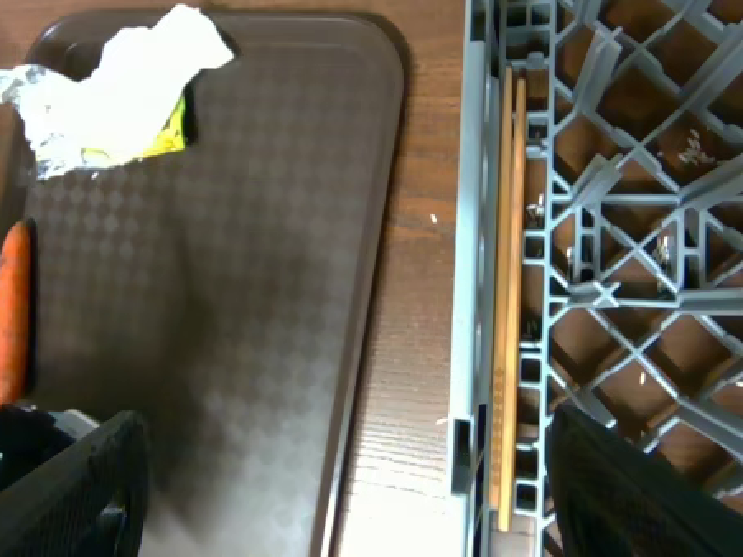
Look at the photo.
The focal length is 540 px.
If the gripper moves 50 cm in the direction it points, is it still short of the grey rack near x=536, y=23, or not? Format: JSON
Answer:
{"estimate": false}
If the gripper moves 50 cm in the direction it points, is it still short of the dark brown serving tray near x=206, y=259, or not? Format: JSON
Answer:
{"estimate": false}
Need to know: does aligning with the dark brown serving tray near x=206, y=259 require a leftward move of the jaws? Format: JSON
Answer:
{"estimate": true}
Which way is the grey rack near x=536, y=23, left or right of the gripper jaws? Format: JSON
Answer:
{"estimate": "right"}
